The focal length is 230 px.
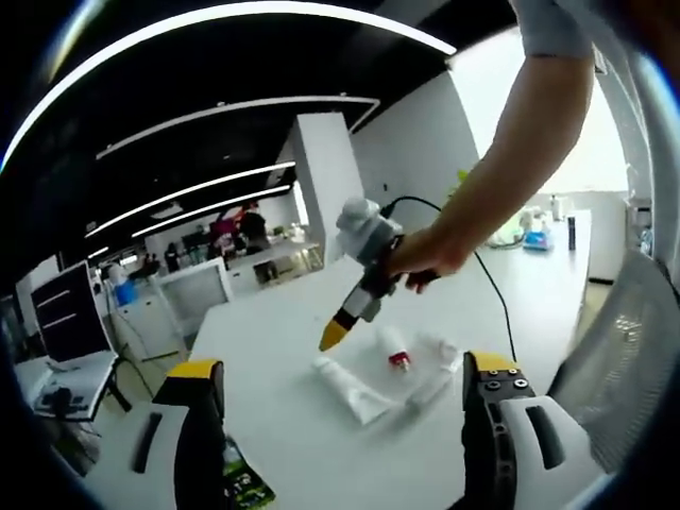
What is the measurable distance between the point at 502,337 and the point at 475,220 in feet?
0.99

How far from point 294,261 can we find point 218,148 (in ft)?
9.14

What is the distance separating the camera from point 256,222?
4258 millimetres

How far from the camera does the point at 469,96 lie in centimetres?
187.3

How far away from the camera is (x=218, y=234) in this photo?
449.8 centimetres

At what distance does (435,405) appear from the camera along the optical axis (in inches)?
10.11

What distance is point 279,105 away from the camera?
257.9 cm

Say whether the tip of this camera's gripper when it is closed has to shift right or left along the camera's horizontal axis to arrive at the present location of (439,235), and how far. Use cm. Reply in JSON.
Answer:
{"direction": "right", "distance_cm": 10.4}

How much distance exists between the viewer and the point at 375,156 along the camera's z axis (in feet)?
12.08

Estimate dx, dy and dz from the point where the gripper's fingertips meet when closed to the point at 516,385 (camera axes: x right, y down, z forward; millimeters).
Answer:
(73, 3, -64)

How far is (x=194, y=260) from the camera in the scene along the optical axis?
15.134ft

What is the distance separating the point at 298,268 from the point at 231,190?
2.87 m

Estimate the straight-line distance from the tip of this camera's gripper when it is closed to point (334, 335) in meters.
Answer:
0.15

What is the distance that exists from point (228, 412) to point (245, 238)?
428.2 cm

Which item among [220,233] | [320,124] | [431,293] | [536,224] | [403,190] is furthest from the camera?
[220,233]

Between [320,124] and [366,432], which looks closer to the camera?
[366,432]

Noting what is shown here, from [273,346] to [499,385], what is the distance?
0.57 meters

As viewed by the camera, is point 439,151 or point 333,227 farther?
point 333,227

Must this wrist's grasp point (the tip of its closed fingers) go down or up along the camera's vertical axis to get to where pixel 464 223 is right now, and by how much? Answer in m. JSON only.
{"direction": "up", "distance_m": 0.081}

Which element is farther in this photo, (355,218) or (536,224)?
(536,224)

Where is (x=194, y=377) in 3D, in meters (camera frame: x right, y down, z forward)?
(-0.067, 0.055, 0.073)

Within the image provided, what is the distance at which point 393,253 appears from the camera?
0.879ft

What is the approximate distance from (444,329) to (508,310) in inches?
6.53

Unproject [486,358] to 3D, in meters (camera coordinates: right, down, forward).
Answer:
(0.069, 0.051, 0.086)

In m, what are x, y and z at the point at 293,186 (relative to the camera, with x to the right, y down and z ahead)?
(-1.335, -1.800, 5.664)

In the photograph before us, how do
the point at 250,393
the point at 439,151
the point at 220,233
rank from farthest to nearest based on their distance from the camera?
1. the point at 220,233
2. the point at 439,151
3. the point at 250,393

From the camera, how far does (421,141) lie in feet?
8.98
